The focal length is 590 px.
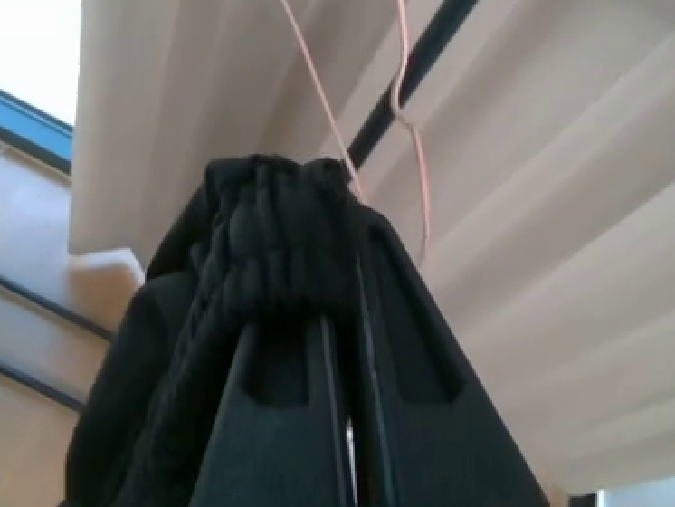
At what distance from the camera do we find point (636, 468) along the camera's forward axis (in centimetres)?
133.2

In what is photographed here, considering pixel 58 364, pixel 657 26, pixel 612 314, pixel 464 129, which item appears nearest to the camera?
pixel 657 26

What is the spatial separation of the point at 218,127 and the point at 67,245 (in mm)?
571

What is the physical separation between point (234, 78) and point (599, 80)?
0.475m

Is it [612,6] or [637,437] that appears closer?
[612,6]

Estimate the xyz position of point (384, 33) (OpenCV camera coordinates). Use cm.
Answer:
(5.5, -26.0, 69.7)

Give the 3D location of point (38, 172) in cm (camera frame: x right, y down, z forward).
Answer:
(-74.4, -20.1, 140.3)

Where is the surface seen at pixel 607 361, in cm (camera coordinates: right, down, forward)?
(47.3, 19.0, 107.5)

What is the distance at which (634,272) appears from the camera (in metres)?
0.872

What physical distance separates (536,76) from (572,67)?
0.041 meters

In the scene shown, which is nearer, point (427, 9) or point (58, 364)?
point (427, 9)

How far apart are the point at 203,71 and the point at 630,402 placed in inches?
38.61

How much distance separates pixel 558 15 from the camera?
64.3 centimetres

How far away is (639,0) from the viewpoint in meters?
0.600

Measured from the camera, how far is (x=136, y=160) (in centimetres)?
108.3

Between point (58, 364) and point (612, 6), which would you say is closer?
point (612, 6)

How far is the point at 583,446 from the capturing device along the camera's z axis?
1362 mm

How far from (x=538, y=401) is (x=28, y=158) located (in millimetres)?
1320

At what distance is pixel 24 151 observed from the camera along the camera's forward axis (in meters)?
1.405

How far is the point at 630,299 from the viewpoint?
0.923m

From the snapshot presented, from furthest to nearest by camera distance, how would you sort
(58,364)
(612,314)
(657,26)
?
(58,364) → (612,314) → (657,26)

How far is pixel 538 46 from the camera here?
0.677 metres

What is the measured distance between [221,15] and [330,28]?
0.140 m
